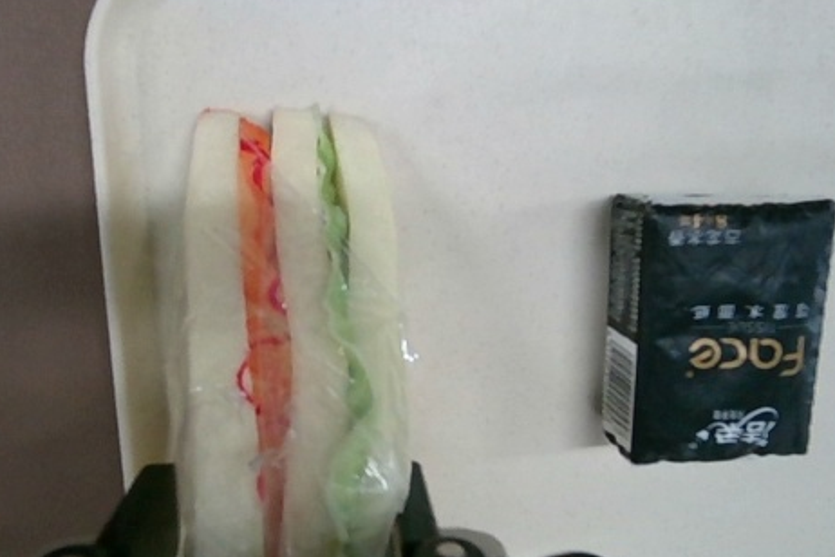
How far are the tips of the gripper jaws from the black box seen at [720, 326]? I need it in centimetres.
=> 11.5
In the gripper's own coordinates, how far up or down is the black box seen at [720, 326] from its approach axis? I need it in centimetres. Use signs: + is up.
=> 2.9
